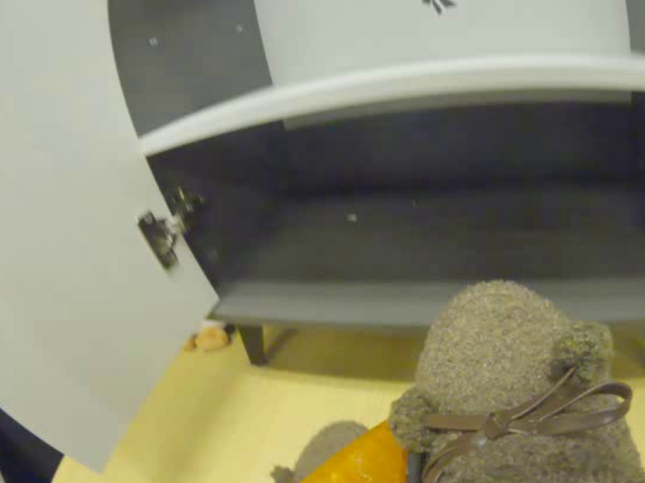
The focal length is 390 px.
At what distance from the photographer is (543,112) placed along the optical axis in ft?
1.34

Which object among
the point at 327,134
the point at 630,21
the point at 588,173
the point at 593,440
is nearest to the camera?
the point at 593,440

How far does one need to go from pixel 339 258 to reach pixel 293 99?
21.0 centimetres

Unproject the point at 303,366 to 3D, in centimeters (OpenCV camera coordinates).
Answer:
(-2.9, 17.0, 43.3)

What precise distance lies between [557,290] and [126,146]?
15.62 inches

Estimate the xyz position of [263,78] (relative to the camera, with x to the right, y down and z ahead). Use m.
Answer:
(-0.100, -0.263, 0.493)

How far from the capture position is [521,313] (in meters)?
0.14

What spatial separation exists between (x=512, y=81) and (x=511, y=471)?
20.4cm

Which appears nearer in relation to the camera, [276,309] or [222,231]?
[276,309]

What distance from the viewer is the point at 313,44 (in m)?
0.46

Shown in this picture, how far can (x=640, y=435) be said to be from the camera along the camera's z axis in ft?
0.66

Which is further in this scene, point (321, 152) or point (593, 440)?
point (321, 152)

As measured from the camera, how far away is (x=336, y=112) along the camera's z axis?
52.5 cm

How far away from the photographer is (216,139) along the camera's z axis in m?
0.41

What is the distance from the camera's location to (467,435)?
0.10 metres

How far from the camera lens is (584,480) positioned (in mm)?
61

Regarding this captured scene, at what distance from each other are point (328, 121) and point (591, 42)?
0.39 meters

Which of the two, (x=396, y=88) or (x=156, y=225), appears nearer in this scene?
(x=396, y=88)

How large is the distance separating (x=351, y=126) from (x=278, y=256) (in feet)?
0.80

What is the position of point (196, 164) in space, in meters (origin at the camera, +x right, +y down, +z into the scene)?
(-0.138, -0.091, 0.376)

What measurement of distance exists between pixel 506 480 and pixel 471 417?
0.106 ft

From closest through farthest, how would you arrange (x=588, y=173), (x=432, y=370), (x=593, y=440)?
1. (x=593, y=440)
2. (x=432, y=370)
3. (x=588, y=173)

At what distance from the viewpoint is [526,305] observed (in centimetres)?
14.2
